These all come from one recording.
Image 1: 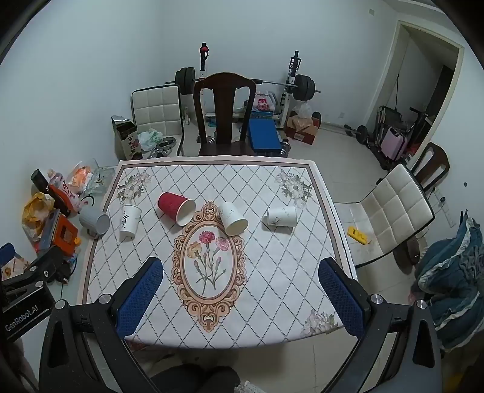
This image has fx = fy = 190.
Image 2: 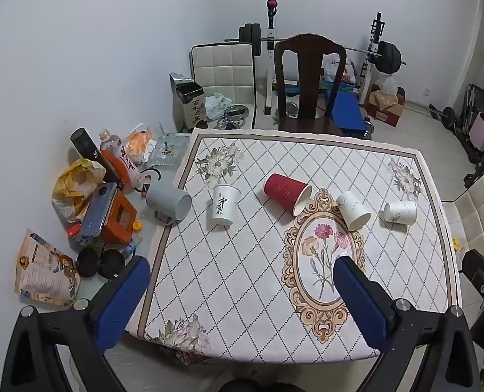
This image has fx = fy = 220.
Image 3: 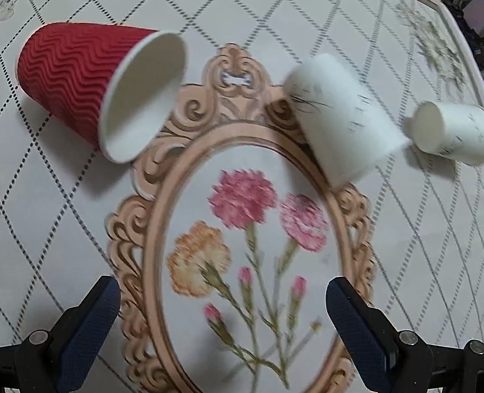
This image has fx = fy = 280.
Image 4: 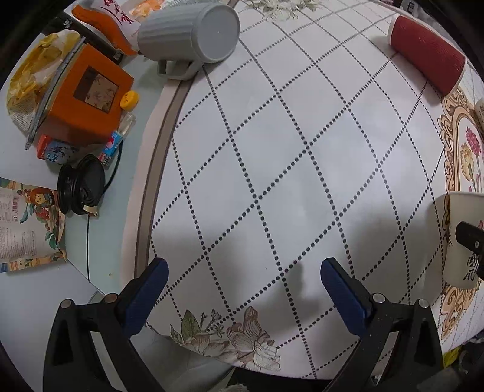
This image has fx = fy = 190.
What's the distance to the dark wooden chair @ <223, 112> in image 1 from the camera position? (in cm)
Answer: 120.9
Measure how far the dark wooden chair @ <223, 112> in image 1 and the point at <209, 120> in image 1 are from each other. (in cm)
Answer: 121.4
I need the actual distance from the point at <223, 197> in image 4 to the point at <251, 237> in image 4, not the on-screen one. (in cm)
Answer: 4.2
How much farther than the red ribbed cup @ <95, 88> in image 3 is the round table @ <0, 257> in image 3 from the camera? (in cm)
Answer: 4.1
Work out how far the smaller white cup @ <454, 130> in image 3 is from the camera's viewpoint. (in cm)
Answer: 20.7
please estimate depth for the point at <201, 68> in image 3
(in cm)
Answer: 21.5
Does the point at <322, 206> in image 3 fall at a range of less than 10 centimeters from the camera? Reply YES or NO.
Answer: NO
